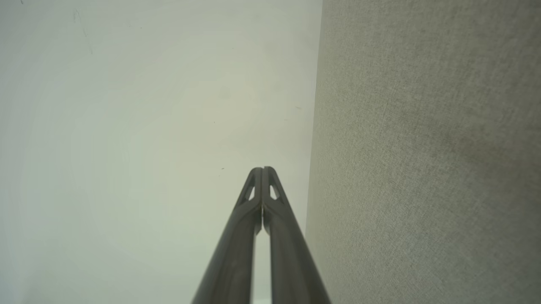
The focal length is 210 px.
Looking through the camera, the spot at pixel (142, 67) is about 35 cm away.
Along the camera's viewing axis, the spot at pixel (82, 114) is 36 cm out.
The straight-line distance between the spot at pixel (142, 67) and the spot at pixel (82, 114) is 14 cm.
